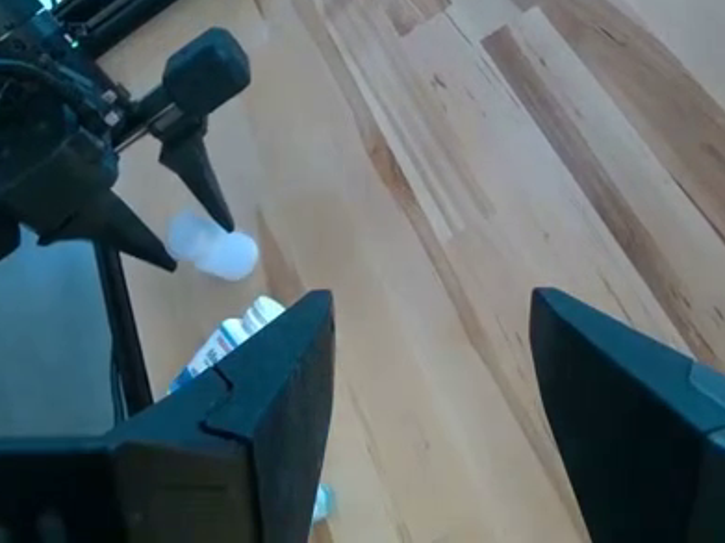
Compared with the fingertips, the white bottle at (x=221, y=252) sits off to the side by 0.114 metres to the left.
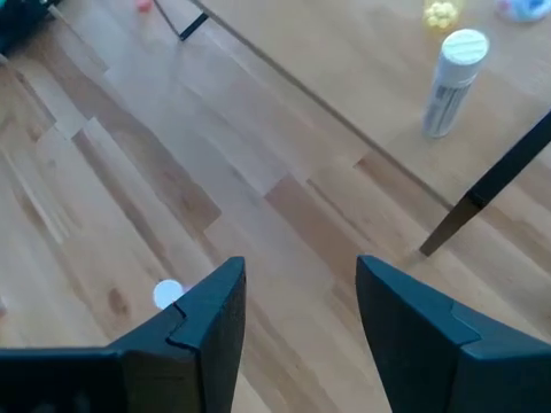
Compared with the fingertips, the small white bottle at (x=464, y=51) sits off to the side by 0.073 metres to the right.
